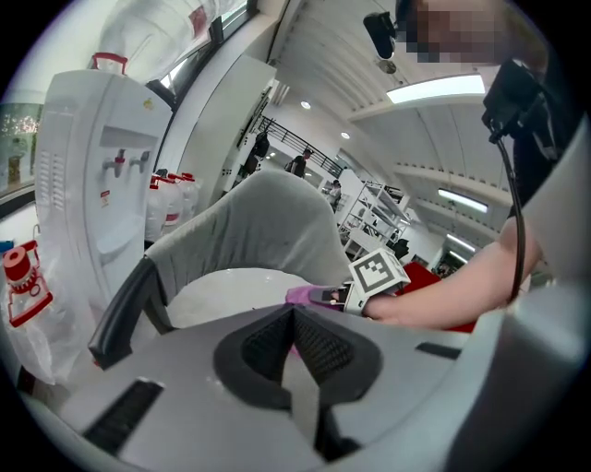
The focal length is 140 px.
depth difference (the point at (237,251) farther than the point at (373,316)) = 5.1 inches
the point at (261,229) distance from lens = 13.6 inches
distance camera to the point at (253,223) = 12.7 inches
